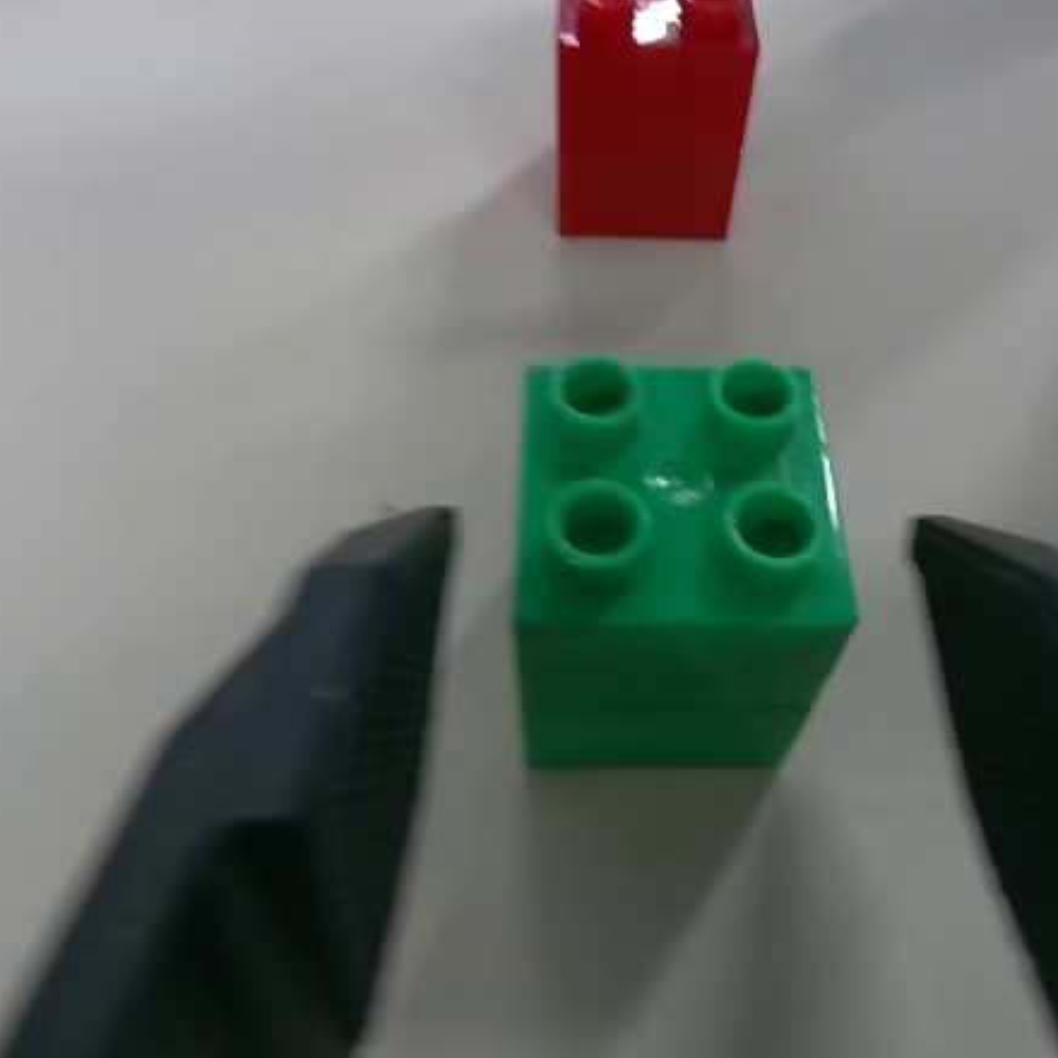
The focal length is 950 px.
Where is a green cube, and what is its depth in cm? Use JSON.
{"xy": [684, 556], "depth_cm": 9.1}
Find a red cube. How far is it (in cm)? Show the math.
Location: (655, 85)
Opposite edges: (559, 81), (752, 86)
Size in the image = sqrt((752 - 559)**2 + (86 - 81)**2) = 193 px
Actual size ~ 3.2 cm
Depth = focal length * actual size / size in the image = 950 * 3.2 / 193 = 15.8 cm
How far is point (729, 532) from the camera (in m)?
0.087
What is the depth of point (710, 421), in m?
0.099
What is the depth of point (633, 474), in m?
0.098
